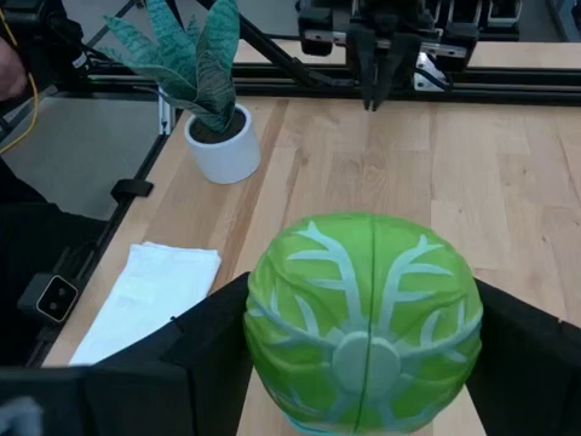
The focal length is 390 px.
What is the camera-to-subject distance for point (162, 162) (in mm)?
644

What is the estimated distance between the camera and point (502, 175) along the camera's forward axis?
0.540m

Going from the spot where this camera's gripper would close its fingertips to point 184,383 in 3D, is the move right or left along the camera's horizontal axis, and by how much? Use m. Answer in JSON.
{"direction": "left", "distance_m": 0.032}

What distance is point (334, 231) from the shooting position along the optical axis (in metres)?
0.084

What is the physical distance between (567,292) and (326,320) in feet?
1.535

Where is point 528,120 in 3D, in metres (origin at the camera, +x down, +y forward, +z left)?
(-0.155, 0.601, -0.378)

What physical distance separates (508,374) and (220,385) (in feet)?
0.178

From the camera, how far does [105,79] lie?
2.590 ft

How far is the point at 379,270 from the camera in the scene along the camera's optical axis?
77mm

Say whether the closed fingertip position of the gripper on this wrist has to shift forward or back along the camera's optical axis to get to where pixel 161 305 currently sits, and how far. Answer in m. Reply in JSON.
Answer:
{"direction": "forward", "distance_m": 0.371}

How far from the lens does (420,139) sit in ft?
1.982

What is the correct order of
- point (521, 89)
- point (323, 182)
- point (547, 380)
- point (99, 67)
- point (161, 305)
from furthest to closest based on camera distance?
1. point (99, 67)
2. point (521, 89)
3. point (323, 182)
4. point (161, 305)
5. point (547, 380)

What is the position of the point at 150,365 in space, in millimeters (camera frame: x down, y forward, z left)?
(22, 59, 20)

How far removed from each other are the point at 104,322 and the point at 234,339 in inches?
18.04

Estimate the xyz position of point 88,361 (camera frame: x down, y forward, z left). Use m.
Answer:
(0.161, 0.449, 0.225)

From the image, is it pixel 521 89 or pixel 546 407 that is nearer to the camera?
pixel 546 407

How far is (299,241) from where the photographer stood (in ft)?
0.277

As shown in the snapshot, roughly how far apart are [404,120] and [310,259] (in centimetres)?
61.0

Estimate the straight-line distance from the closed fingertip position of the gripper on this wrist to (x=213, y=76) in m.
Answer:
0.382

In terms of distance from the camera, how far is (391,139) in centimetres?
61.2

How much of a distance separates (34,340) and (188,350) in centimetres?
51.9

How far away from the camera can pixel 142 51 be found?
467 millimetres

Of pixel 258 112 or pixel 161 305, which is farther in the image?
pixel 258 112

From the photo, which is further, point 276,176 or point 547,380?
point 276,176

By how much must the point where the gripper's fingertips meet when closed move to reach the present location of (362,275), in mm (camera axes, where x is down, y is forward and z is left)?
(-8, -32, 3)

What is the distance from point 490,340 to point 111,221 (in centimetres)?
58.1

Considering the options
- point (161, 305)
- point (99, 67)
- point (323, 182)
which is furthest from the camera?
point (99, 67)
